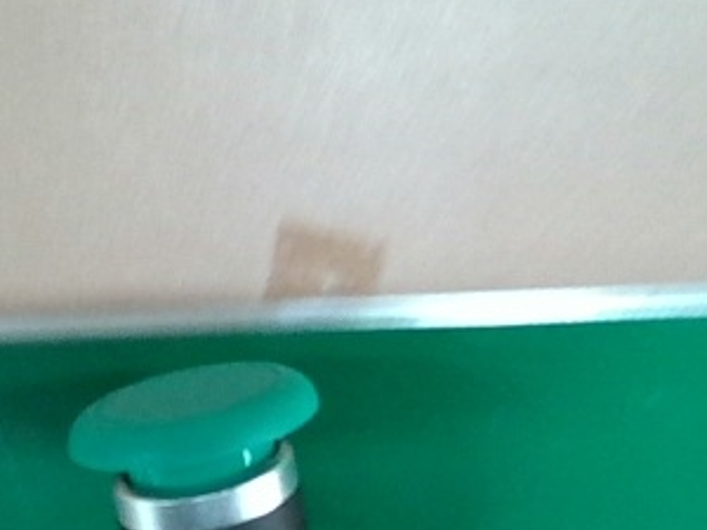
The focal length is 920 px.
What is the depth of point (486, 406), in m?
0.178
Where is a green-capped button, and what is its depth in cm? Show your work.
Position in the image: (196, 427)
Edge pixels: (72, 455), (317, 406)
Apparent size = √((317 - 72)² + (455 - 406)²) = 250 px
True size ≈ 3.9 cm
Distance = focal length · true size / apparent size = 920 · 3.9 / 250 = 14.4 cm
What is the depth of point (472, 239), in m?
0.245
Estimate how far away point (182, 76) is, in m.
0.238
